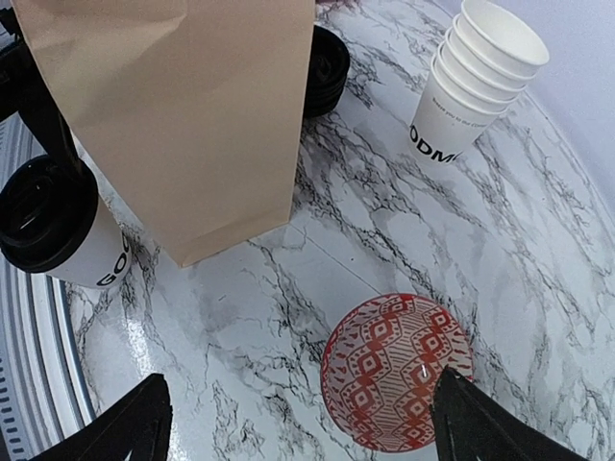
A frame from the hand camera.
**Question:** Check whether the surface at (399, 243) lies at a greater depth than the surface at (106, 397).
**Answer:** Yes

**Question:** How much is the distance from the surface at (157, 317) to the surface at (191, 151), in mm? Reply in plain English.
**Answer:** Best guess: 172mm.

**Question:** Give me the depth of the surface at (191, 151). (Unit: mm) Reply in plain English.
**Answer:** The camera is 160mm from the surface at (191, 151).

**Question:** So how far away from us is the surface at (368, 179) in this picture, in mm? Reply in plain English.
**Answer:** Roughly 339mm from the viewpoint.

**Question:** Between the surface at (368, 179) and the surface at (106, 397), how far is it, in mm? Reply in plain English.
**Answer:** Just about 331mm.

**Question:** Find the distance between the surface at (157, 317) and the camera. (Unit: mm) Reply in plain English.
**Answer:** About 265mm.

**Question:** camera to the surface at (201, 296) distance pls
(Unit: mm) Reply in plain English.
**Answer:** 276mm from the camera.

